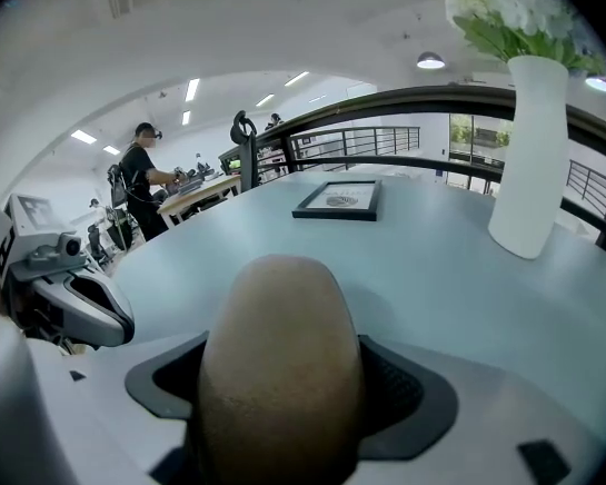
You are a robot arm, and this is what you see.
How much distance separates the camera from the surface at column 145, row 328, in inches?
The depth is 5.7 inches.
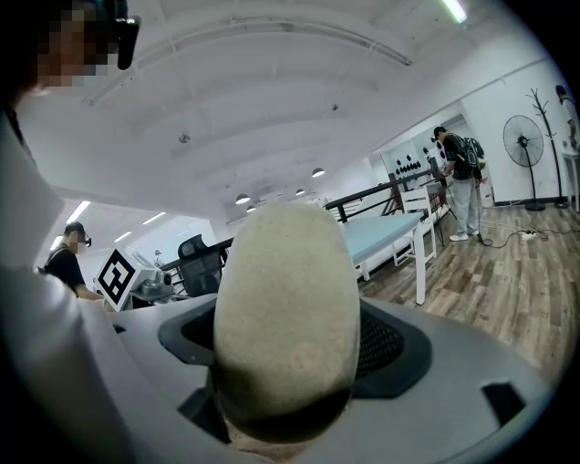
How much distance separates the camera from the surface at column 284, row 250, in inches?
The depth is 3.4 inches.
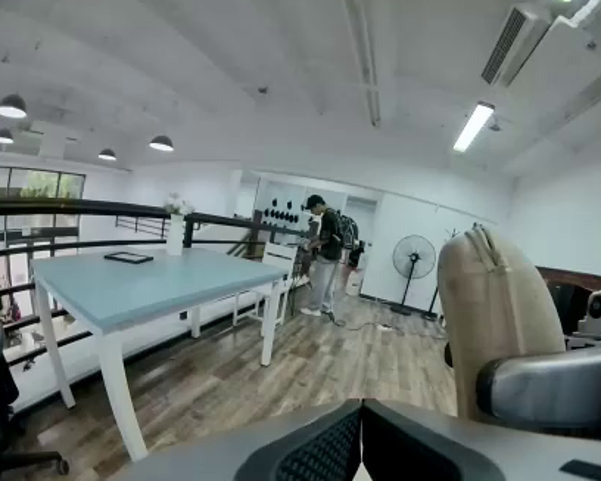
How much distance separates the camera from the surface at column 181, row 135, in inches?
The depth is 215.1 inches.
